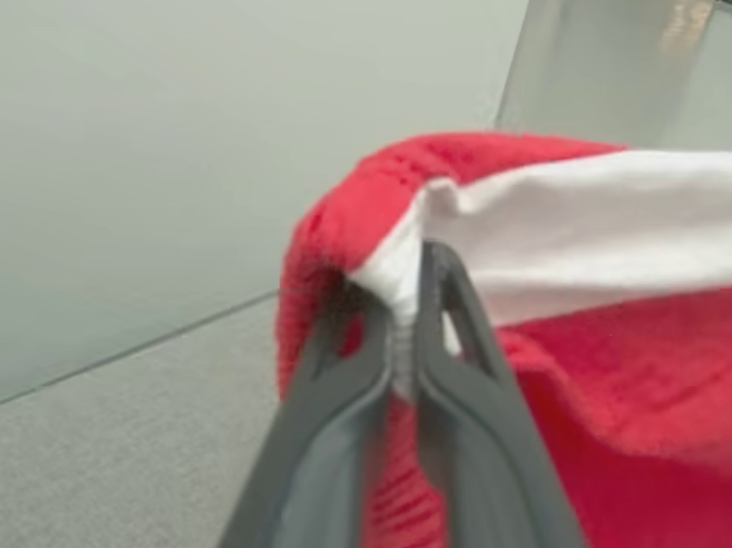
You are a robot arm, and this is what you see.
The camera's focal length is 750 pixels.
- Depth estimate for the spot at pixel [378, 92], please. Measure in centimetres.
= 99
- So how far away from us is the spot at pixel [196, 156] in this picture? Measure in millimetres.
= 821
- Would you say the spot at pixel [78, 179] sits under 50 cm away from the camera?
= no
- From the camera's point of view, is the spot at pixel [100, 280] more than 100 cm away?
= no
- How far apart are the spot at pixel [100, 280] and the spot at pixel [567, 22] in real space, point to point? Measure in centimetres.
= 297
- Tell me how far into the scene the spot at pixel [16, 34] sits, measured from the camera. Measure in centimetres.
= 62
